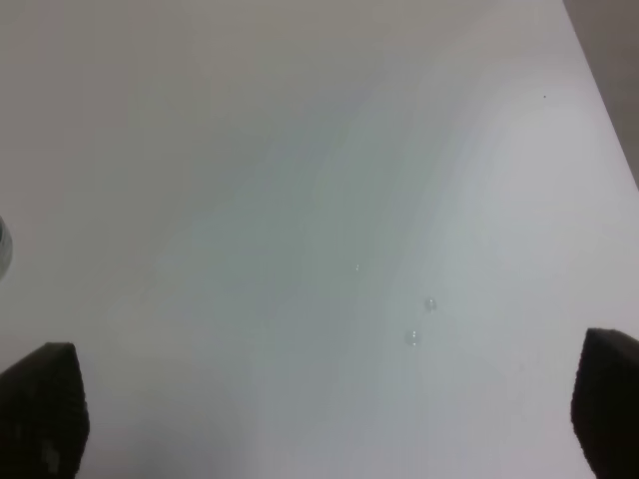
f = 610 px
Depth reading at the spot at (105,323) in centimeters?

35.3 centimetres, roughly.

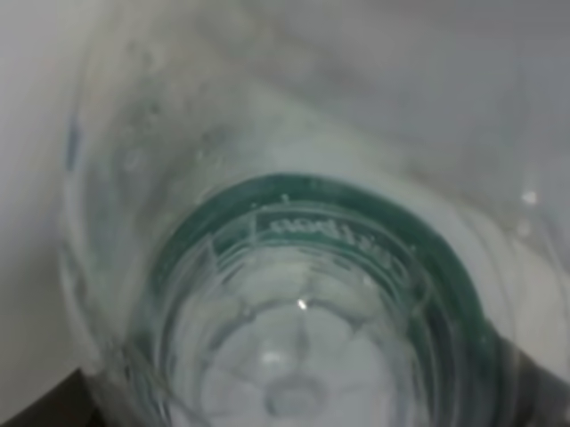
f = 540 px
Depth reading at the spot at (31,51) in centimeters?

32.6 centimetres, roughly.

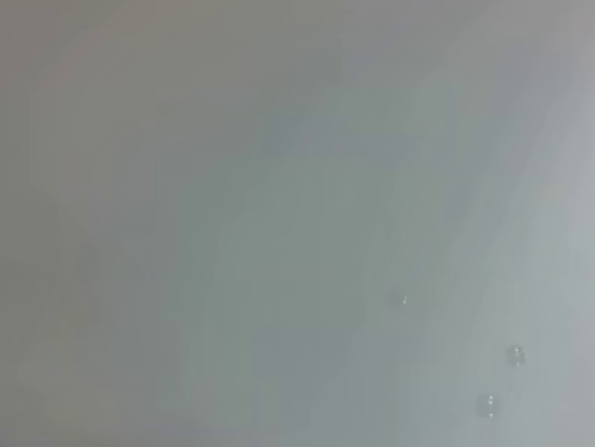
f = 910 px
Depth reading at the spot at (570,72) in centimeters?

46.6 centimetres, roughly.

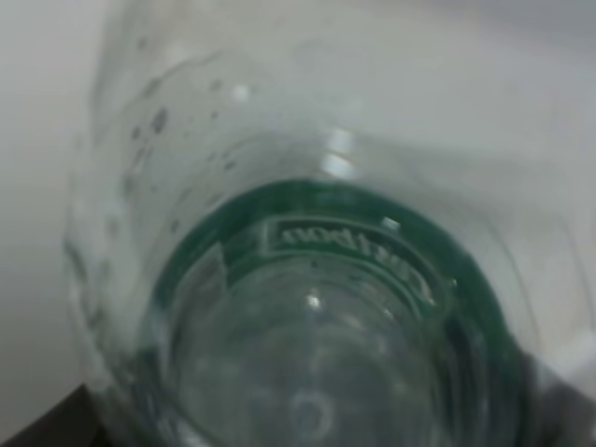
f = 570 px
Depth reading at the spot at (39,235) in centimeters?

15.7 centimetres, roughly.

